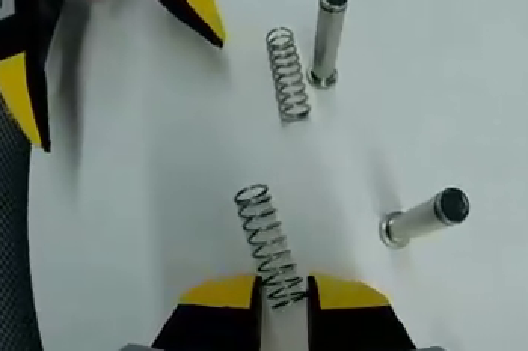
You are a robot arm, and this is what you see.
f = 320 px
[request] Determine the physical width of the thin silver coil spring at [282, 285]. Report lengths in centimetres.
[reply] Probably around 1.6 centimetres.
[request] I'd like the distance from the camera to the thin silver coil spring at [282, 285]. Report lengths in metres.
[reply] Around 0.129 metres.
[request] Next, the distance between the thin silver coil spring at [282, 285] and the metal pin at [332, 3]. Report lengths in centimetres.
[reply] It comes to 12.0 centimetres.
